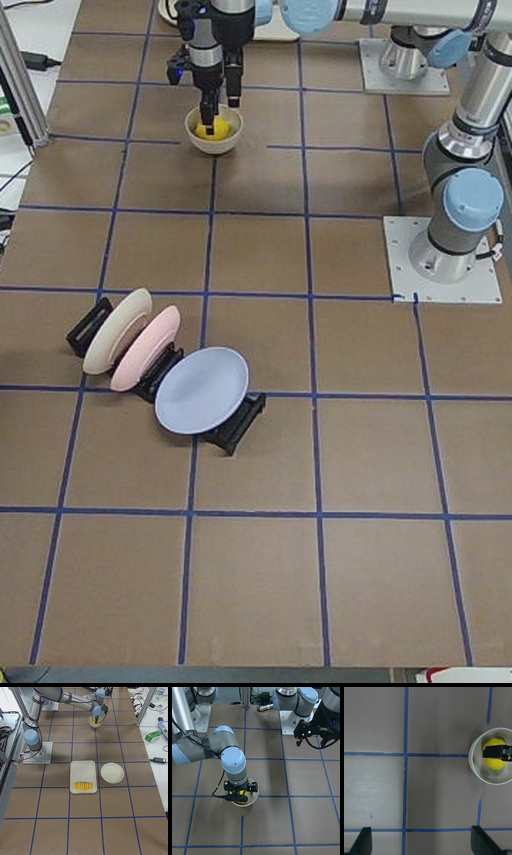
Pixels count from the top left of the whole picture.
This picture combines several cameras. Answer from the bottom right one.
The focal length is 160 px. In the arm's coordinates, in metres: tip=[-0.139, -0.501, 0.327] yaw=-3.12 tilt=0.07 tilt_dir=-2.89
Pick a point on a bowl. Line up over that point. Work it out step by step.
Bowl: pixel (494, 779)
Where the gripper would land: (405, 779)
Error right in the picture ≈ 0.254 m
Error up in the picture ≈ 0.001 m
Picture right, in the arm's axes = (cos(yaw), sin(yaw)) = (cos(-3.12), sin(-3.12)) = (-1.000, -0.022)
Picture up, in the arm's axes = (-sin(yaw), cos(yaw)) = (0.022, -1.000)
Move = error right × picture right + error up × picture up = 0.254 × (-1.000, -0.022) + 0.001 × (0.022, -1.000) = (-0.254, -0.007) m
Goal = tip + move = (-0.139, -0.501) + (-0.254, -0.007) = (-0.393, -0.508) m
Distance to move = √((-0.254)² + (-0.007)²) = 0.254 m
Lined up already (within 0.02 m)? 0.254 ≥ 0.02, so no
